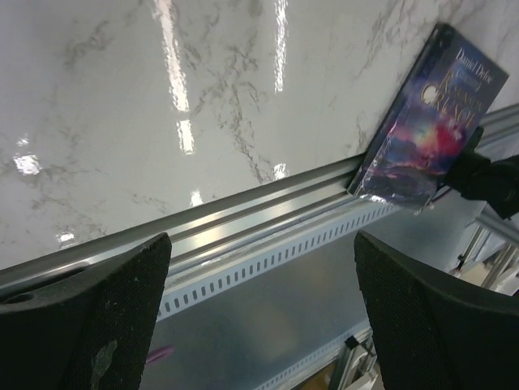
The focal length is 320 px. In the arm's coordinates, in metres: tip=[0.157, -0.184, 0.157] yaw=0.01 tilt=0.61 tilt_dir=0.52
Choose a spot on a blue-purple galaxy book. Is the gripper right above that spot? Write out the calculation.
Blue-purple galaxy book: pixel (430, 122)
Going straight down, the gripper lands at: (165, 130)
Offset right in the picture ≈ 0.320 m
Offset up in the picture ≈ -0.048 m (as if seen from straight overhead; perspective puts the point's pixel above the landing spot)
Picture right, in the arm's axes = (cos(yaw), sin(yaw)) = (cos(0.01), sin(0.01)) = (1.000, 0.010)
Picture up, in the arm's axes = (-sin(yaw), cos(yaw)) = (-0.010, 1.000)
Move = offset right * picture right + offset up * picture up = 0.320 * (1.000, 0.010) + (-0.048) * (-0.010, 1.000) = (0.320, -0.045) m
New position = tip + move = (0.157, -0.184) + (0.320, -0.045) = (0.477, -0.229) m
Distance to move = sqrt(0.320^2 + (-0.045)^2) = 0.323 m
Lined up (within 0.02 m)? 0.323 >= 0.02, so no
